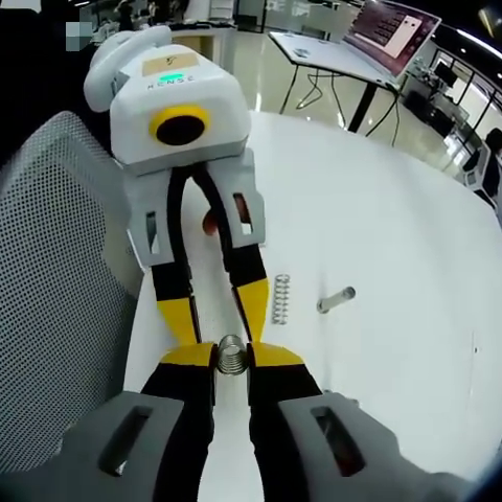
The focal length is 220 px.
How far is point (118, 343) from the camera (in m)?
0.223
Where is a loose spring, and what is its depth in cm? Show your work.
Position in the image: (278, 299)
Edge pixels: (279, 325), (282, 274)
Size in the image = √((282 - 279)² + (325 - 274)²) = 51 px
Actual size ≈ 5.4 cm
Distance = focal length · actual size / size in the image = 220 · 5.4 / 51 = 23.3 cm
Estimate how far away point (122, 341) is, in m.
0.229
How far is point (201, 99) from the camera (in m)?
0.075
